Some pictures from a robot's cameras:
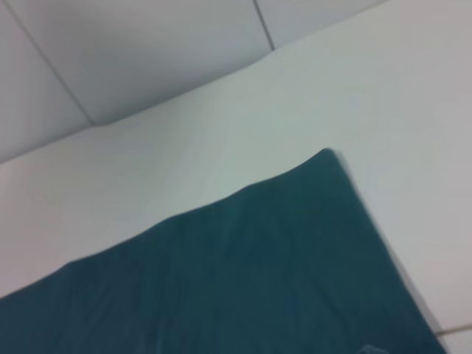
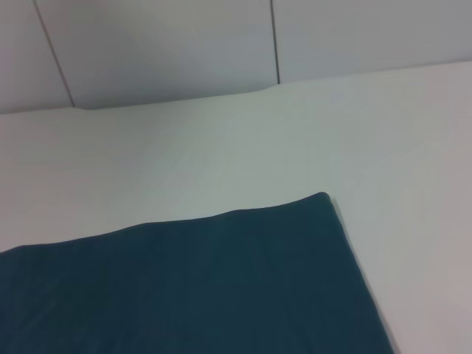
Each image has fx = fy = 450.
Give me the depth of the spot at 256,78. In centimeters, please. around 77.6 cm
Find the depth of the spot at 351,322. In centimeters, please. around 35.6 cm
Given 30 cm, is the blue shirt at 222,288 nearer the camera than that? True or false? false
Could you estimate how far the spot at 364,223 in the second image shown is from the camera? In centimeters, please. around 45.2 cm
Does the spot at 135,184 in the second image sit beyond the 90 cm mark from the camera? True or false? false
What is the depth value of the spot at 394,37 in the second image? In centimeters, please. around 72.0 cm
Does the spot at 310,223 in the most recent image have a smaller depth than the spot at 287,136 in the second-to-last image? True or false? true
